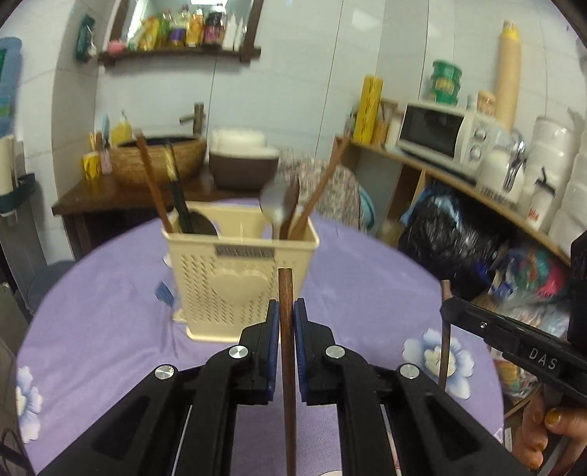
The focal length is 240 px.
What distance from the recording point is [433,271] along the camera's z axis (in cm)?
68.7

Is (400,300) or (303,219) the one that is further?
(400,300)

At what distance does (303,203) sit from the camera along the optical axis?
0.820 meters

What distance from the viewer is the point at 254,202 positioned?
0.603 metres

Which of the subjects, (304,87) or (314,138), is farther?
(314,138)

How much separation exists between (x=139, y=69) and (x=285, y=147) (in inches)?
34.10

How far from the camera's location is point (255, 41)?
0.849 metres

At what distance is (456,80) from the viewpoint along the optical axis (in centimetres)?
68.8

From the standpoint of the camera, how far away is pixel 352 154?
1332 millimetres

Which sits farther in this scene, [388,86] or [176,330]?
[388,86]

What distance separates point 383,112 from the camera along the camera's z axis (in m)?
1.040

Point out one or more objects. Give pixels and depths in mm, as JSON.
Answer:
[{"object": "microwave", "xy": [437, 136], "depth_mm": 759}, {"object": "brown wooden chopstick", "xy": [287, 357], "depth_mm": 110}, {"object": "woven basket", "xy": [157, 159], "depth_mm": 622}, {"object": "black bag", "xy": [449, 233], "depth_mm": 644}, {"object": "round table", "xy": [364, 288], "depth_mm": 412}, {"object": "cream perforated utensil holder", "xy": [239, 279], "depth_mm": 222}]

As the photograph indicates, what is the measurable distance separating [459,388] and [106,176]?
48.49 inches

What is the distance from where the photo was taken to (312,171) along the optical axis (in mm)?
813

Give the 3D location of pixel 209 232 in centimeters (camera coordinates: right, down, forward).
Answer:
(-9.2, -0.7, 25.4)

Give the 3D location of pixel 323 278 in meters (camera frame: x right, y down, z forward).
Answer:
(0.052, 0.071, 0.419)

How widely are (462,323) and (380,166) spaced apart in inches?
47.77

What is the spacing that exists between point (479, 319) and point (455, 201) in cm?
75.5
